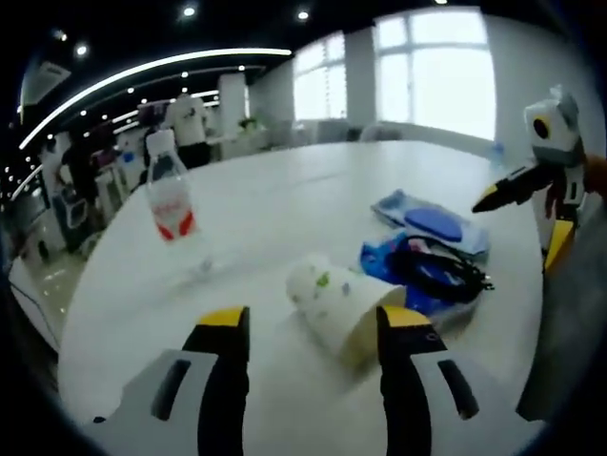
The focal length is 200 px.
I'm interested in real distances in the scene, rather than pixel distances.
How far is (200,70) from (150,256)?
5.508m

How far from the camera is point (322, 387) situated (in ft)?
0.375

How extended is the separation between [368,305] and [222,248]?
232mm

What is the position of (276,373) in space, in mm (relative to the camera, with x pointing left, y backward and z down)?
(22, -126, 113)

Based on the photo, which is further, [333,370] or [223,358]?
[333,370]

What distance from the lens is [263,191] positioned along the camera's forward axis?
1.565ft

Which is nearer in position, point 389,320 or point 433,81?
point 389,320

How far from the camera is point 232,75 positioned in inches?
165.51

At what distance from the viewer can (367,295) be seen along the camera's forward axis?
0.113 meters

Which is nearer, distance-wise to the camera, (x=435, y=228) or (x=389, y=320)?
(x=389, y=320)

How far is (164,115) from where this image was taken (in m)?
2.165

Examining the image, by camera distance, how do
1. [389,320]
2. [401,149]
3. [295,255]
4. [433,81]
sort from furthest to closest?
[433,81], [401,149], [295,255], [389,320]

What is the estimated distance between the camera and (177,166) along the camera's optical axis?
6.88 inches

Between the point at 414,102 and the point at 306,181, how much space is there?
2.488 meters

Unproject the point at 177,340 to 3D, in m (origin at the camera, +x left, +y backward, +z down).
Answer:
(0.122, -0.145, 0.108)

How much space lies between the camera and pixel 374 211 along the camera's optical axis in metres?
0.336

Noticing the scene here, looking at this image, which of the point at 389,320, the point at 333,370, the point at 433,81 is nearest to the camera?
the point at 389,320

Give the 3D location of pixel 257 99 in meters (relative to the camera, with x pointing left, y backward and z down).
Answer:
(1.457, -5.241, -3.935)

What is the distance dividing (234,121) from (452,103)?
5.133m

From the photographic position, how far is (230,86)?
14.205ft

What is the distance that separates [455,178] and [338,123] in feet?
7.807

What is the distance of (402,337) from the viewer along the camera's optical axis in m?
0.073

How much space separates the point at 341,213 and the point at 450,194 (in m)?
0.330
